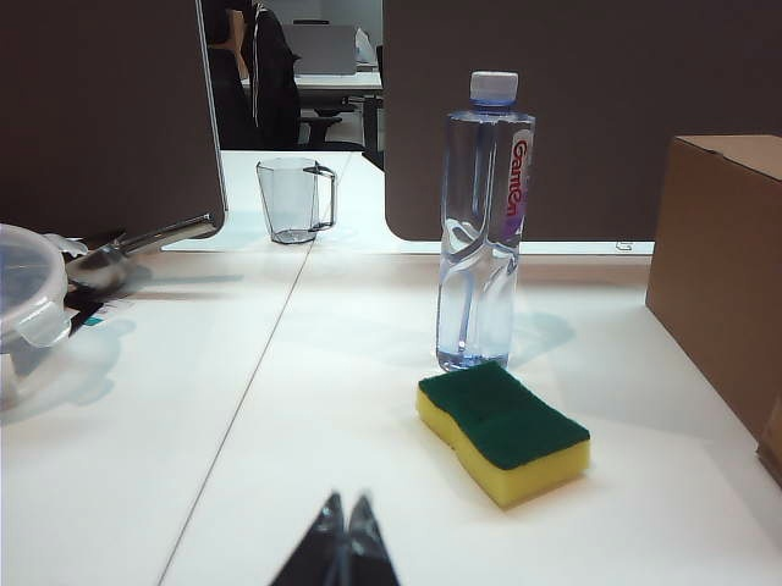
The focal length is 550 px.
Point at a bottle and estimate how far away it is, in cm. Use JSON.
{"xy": [482, 225], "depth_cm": 40.4}
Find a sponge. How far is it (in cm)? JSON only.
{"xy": [504, 430], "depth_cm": 35.0}
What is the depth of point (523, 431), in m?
0.349
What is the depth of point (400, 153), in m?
0.663
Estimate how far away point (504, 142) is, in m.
0.376
